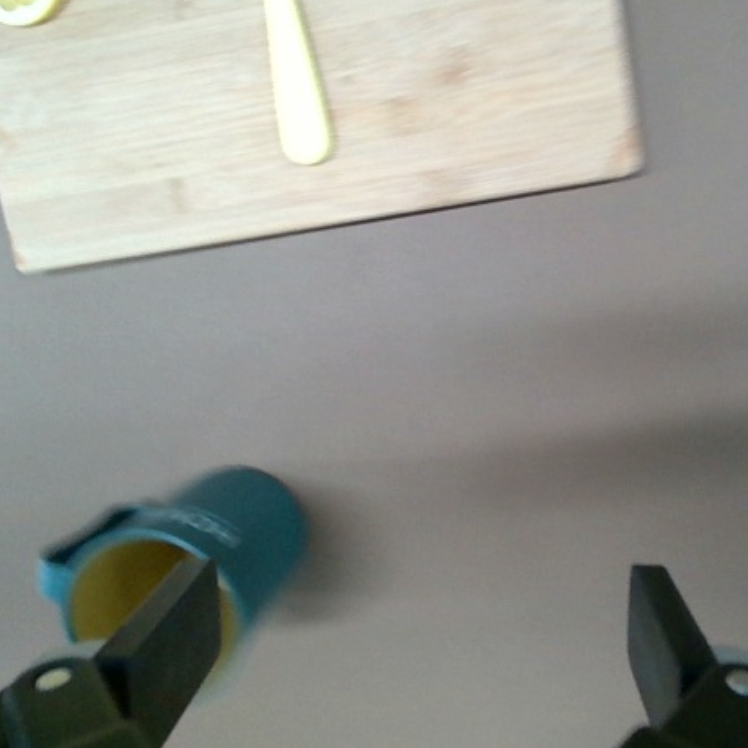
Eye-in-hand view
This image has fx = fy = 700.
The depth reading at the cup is 33 cm.
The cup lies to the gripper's left.
